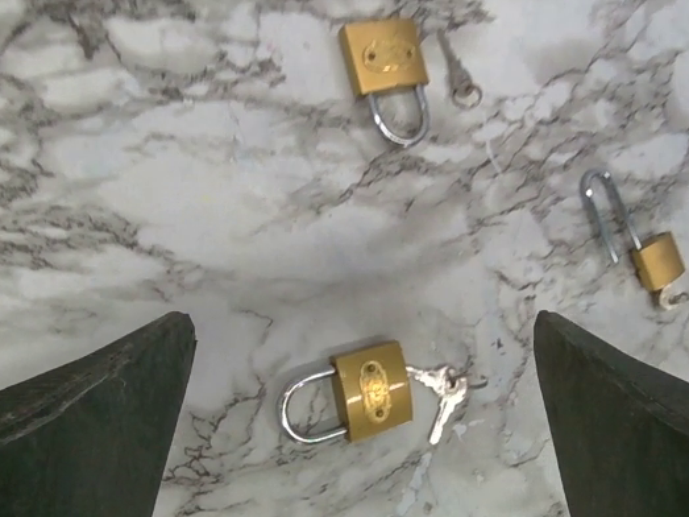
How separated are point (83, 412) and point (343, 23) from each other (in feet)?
0.697

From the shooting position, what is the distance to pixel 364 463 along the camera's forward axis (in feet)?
0.831

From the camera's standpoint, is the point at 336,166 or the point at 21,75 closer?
the point at 21,75

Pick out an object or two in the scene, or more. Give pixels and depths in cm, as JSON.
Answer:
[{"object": "loose key", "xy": [460, 75], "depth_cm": 28.1}, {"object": "small padlock", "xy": [658, 260], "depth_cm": 31.8}, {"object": "marble table", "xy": [25, 127], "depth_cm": 20.9}]

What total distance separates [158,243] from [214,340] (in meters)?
0.043

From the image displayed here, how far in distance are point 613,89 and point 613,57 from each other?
0.020 meters

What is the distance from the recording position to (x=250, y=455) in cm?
23.4

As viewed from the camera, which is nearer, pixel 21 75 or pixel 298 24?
pixel 21 75

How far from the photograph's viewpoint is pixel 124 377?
4.41 inches

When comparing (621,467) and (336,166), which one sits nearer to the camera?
(621,467)

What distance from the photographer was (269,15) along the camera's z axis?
0.805ft

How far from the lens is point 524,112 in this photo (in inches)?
11.72

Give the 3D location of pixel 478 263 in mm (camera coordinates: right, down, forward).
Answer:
(67, 2, 281)

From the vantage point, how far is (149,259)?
22.3cm

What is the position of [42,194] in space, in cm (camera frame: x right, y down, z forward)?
(-10.7, -2.3, 21.0)

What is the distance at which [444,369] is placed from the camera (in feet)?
0.886

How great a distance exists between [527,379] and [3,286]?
235 mm

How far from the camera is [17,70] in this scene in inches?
8.23
